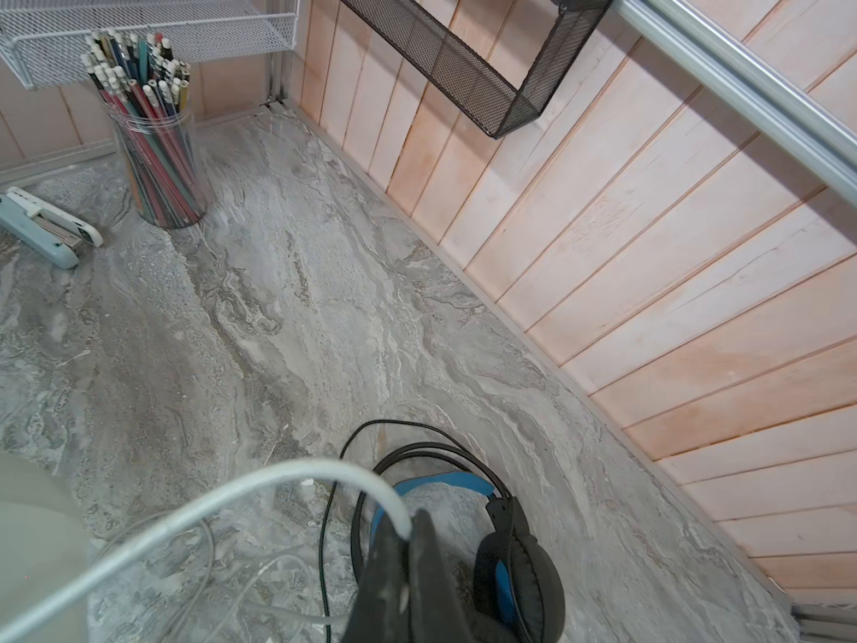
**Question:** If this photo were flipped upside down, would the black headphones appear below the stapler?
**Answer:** no

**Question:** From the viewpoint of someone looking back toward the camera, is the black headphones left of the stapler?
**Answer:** yes

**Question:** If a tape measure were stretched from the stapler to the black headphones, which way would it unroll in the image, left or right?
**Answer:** right

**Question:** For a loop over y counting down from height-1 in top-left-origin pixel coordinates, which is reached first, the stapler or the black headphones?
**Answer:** the black headphones

